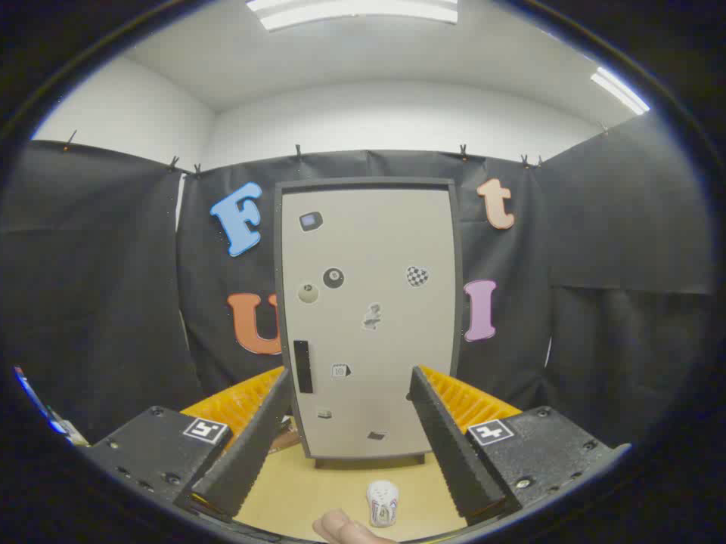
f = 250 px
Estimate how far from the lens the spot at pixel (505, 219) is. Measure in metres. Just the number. 0.987
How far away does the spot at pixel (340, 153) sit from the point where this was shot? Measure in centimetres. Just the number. 103.5
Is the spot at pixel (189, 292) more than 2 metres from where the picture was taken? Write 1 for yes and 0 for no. 0
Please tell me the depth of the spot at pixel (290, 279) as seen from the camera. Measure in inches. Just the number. 19.3
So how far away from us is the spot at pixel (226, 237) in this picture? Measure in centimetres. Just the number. 102.8
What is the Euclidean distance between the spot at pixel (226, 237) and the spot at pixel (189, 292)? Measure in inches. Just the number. 14.2
